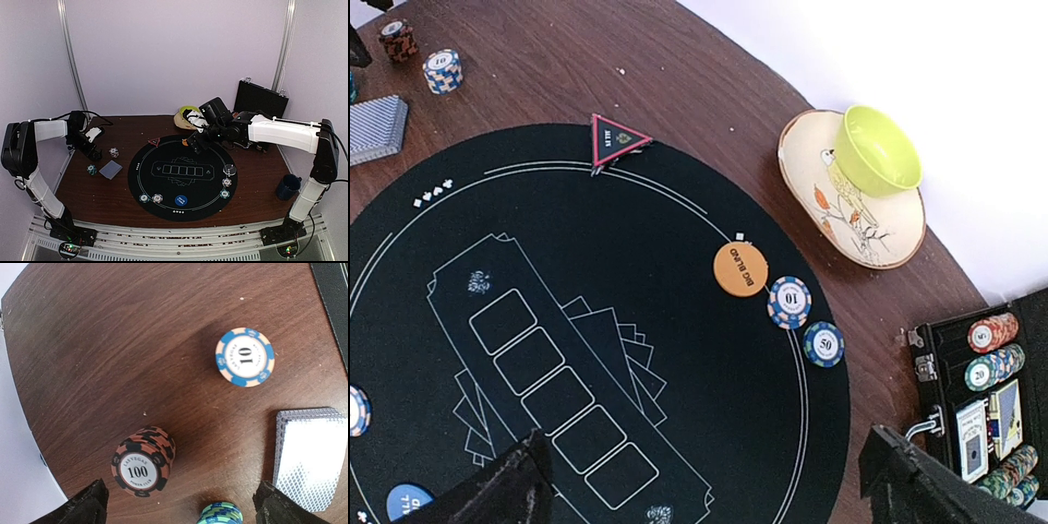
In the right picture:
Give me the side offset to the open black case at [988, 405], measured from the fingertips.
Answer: 0.343 m to the right
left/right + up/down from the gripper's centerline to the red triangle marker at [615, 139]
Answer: 0.082 m to the left / 0.059 m up
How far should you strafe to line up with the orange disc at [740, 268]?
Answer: 0.028 m to the right
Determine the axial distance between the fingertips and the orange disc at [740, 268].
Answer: 0.220 m
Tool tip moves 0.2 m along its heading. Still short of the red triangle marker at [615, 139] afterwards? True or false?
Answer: true
